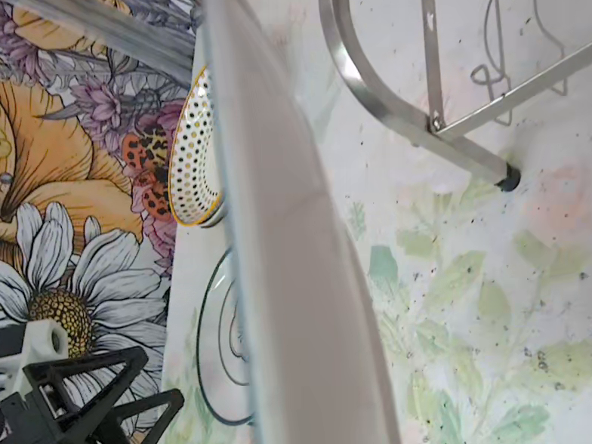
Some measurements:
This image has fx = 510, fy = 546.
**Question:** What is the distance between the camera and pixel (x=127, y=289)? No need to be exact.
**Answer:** 0.86 metres

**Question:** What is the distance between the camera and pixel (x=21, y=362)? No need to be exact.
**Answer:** 0.46 metres

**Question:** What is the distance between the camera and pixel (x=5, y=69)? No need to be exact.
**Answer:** 0.85 metres

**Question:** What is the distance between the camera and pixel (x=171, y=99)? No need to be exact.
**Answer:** 0.99 metres

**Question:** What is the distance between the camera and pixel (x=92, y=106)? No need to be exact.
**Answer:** 0.91 metres

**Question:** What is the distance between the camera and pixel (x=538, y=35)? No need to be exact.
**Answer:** 0.34 metres

